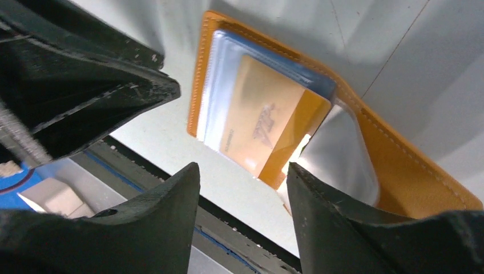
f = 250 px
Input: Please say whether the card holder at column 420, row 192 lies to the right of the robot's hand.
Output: yep
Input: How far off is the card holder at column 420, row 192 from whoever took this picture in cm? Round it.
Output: 13 centimeters
